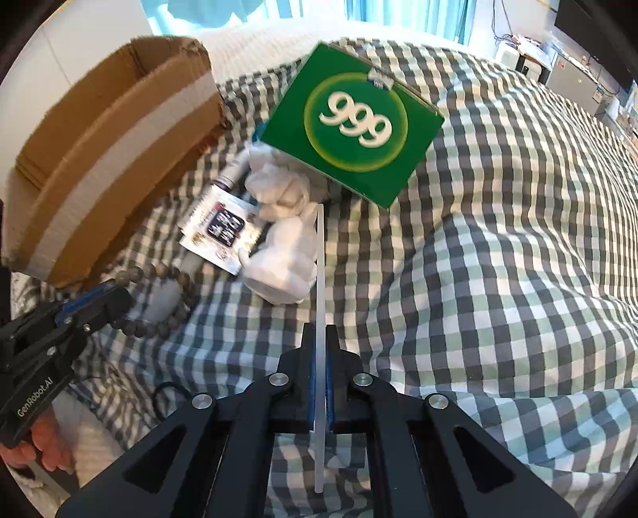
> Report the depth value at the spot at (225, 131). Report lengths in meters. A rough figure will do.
0.21 meters
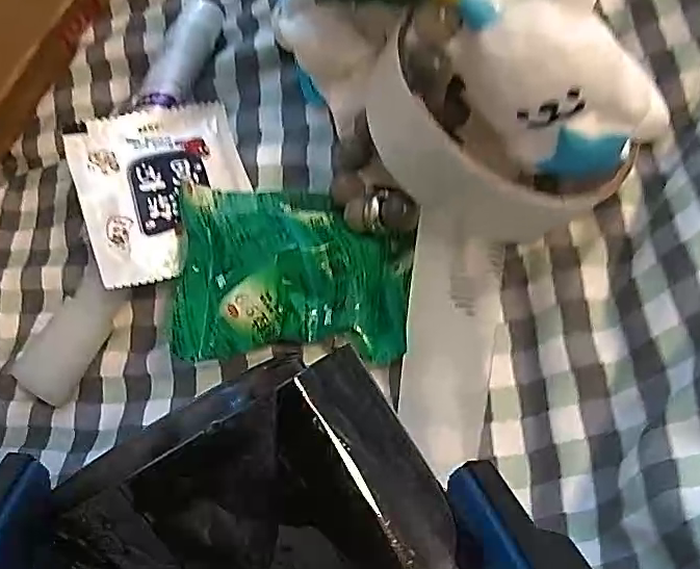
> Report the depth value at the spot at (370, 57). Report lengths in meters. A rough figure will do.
0.19 meters
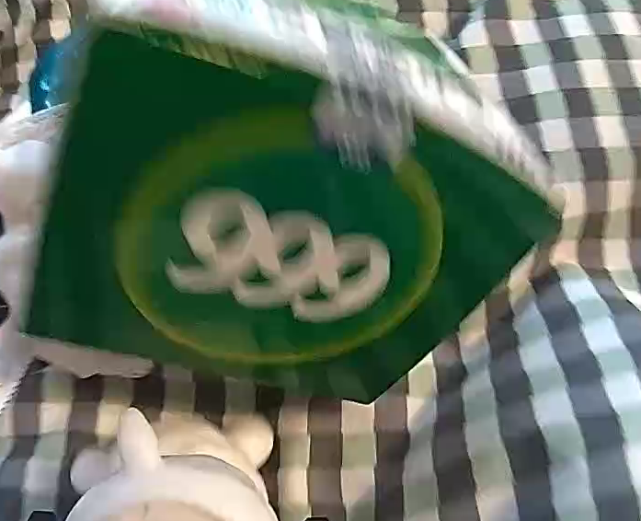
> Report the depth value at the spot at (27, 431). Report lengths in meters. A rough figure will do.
0.15 meters
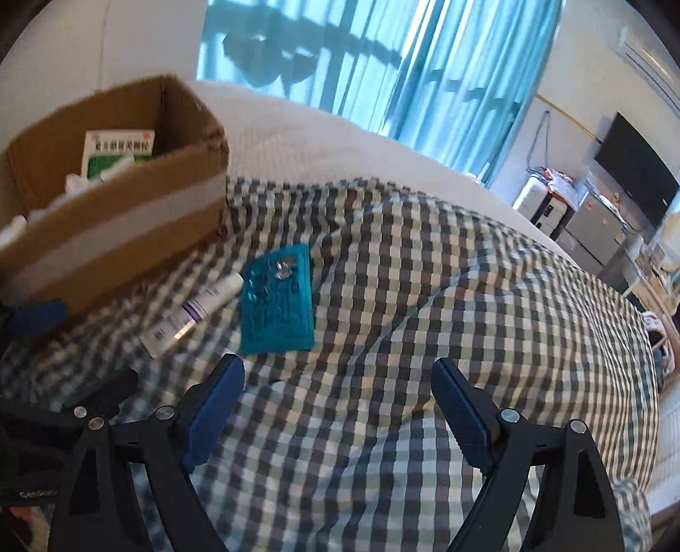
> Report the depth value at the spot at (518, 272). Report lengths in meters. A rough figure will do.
0.21 meters
